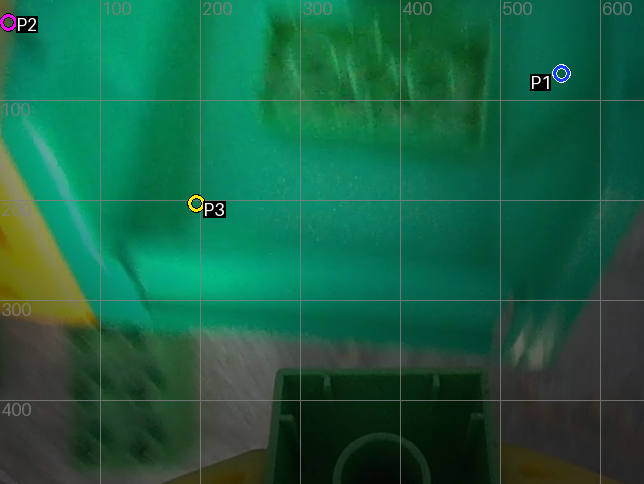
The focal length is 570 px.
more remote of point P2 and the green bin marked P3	green bin marked P3
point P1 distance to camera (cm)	12.6
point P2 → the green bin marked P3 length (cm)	8.0
